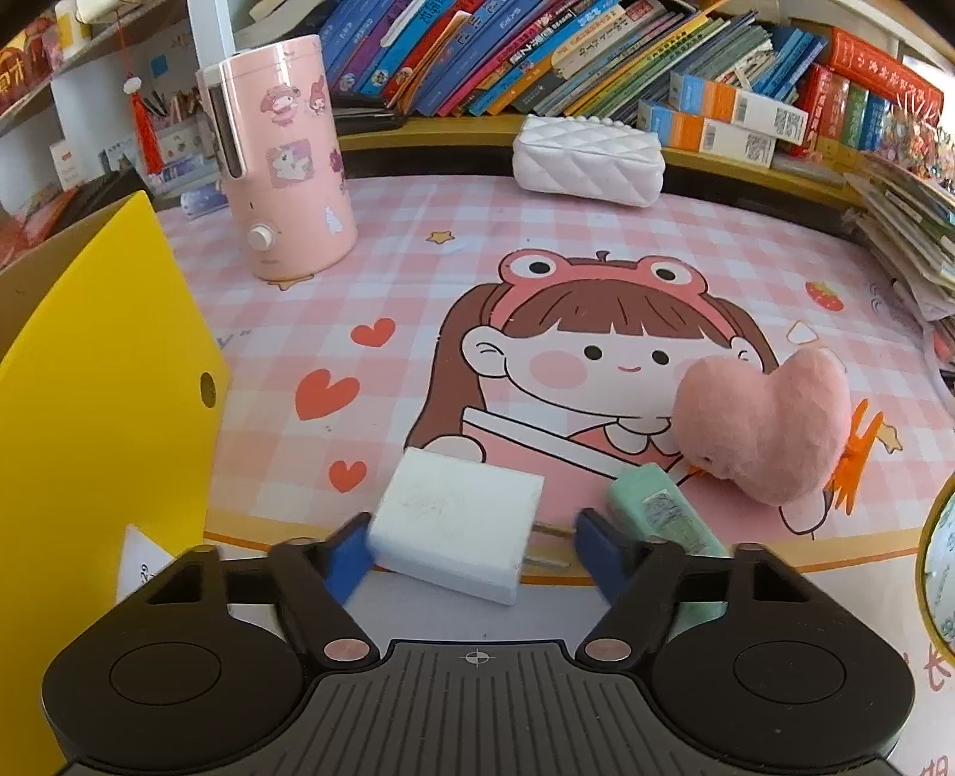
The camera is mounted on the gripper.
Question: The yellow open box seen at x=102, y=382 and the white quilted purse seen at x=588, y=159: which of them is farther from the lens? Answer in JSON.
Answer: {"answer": "white quilted purse"}

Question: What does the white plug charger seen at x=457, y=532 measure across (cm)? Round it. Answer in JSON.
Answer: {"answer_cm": 5}

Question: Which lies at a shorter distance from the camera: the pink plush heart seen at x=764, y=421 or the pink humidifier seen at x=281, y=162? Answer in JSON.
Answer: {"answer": "pink plush heart"}

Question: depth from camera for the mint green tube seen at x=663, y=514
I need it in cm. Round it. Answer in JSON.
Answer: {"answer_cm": 14}

